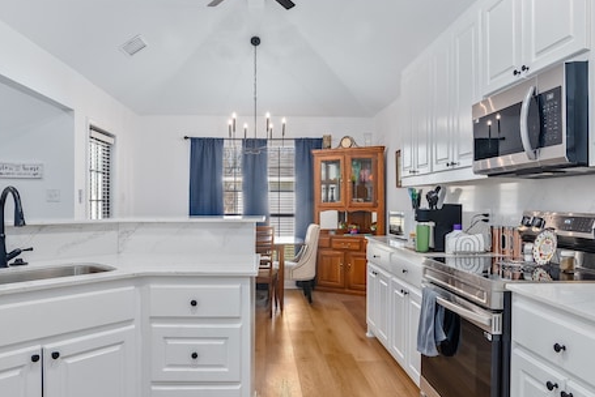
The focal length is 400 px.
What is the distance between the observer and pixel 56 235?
2101 mm

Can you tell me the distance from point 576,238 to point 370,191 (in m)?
3.37

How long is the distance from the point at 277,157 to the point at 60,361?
4.46m

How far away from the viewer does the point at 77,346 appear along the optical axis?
1.58m

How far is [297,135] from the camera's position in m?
5.78

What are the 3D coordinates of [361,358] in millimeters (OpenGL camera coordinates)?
(499, -1262, -3110)

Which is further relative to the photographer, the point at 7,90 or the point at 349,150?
the point at 349,150

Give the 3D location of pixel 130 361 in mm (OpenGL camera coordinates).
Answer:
(-753, -731, -1728)

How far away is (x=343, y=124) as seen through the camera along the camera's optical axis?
582 cm

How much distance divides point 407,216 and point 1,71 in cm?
385

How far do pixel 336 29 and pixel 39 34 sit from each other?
2.44 metres

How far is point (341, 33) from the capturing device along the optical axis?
370 centimetres

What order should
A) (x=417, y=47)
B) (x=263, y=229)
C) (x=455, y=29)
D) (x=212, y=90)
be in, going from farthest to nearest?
1. (x=212, y=90)
2. (x=263, y=229)
3. (x=417, y=47)
4. (x=455, y=29)

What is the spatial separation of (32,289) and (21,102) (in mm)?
3134

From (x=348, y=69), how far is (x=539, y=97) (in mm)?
2846

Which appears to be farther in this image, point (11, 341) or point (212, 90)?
point (212, 90)

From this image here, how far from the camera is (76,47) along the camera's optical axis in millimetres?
3357

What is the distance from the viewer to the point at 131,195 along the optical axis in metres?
5.40

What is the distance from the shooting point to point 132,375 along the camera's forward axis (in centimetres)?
173

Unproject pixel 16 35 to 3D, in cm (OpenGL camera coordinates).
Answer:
(-207, 119, -284)

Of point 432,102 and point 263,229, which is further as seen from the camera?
point 263,229

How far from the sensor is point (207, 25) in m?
3.73

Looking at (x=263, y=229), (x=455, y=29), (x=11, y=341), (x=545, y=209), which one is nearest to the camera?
(x=11, y=341)
